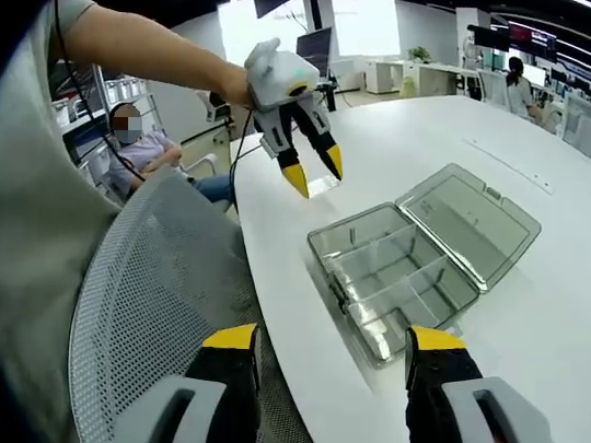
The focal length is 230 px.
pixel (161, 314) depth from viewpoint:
7.0 in
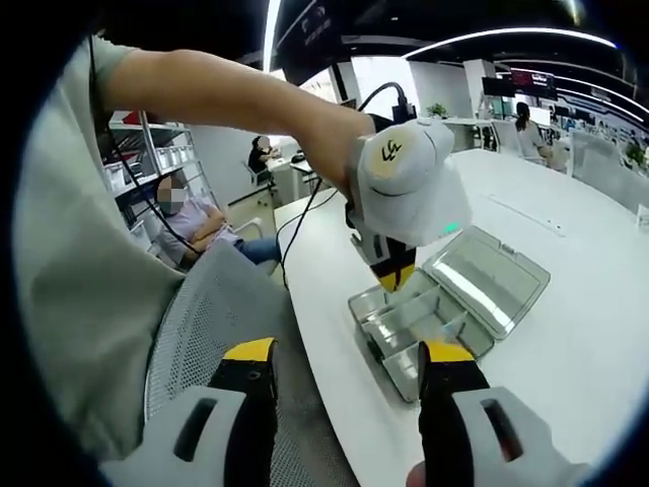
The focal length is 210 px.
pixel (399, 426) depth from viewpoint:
6.4 in
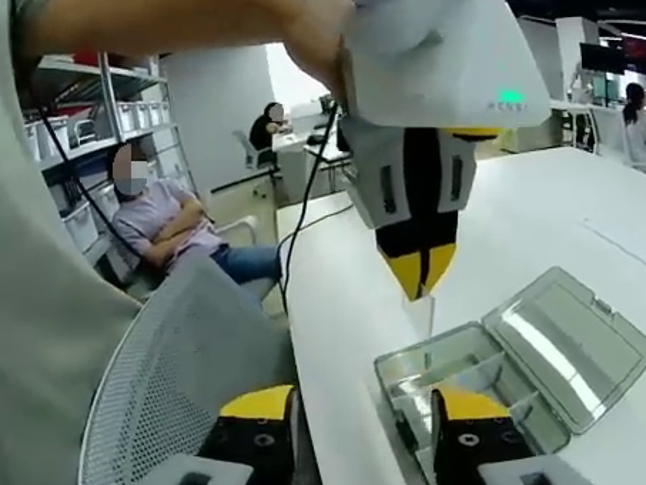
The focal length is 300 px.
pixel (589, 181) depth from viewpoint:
23.5 in
